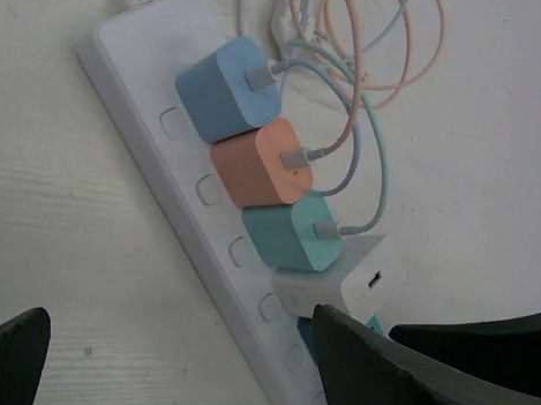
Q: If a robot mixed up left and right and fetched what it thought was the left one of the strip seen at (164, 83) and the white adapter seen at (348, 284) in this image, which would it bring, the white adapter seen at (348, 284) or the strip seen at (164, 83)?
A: the white adapter
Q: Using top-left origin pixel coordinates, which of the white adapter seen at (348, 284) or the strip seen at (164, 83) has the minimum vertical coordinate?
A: the strip
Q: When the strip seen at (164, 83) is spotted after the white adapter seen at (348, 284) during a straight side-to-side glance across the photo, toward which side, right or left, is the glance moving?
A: left
